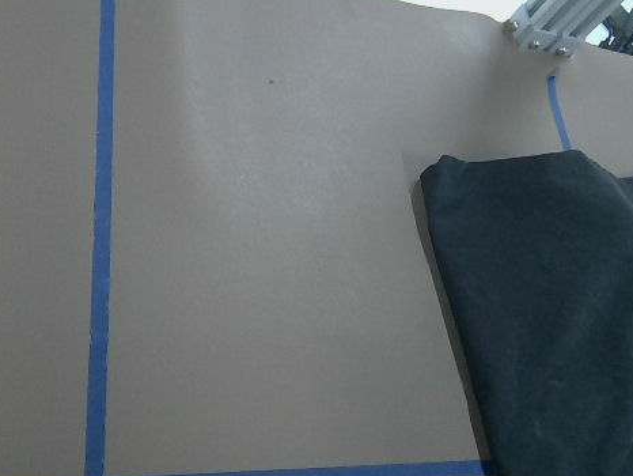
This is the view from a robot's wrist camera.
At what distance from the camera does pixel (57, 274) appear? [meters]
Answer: 0.351 meters.
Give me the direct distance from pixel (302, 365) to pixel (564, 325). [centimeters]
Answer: 20.3 centimeters.
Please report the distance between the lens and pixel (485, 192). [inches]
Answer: 19.7 inches.
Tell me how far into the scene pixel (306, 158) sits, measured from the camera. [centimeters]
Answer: 46.0 centimeters.
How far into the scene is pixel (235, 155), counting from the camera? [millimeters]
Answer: 436 millimeters.
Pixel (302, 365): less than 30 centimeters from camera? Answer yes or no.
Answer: No.
